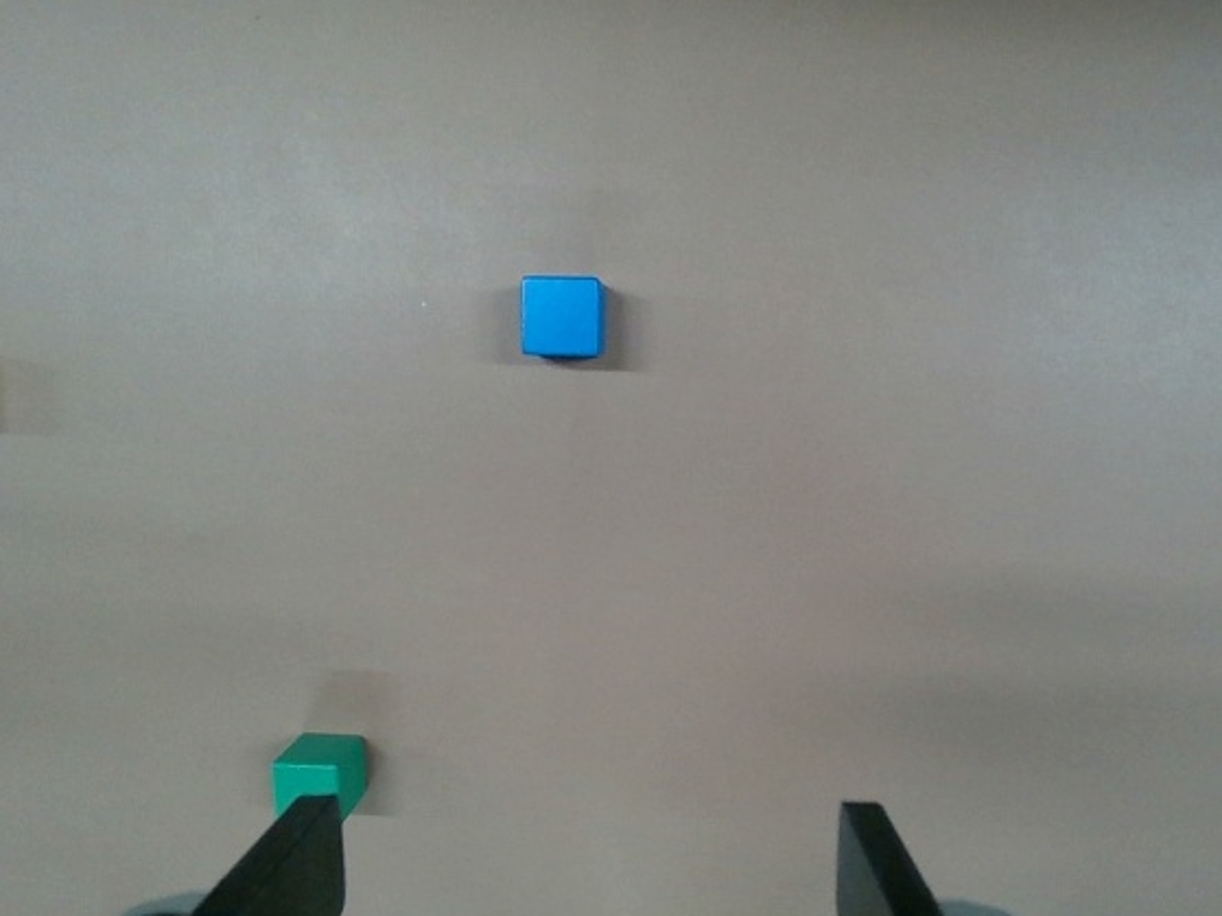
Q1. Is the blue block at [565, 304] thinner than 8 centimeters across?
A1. yes

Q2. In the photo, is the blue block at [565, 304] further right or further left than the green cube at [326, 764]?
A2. right

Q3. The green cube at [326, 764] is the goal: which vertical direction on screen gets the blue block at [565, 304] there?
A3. down

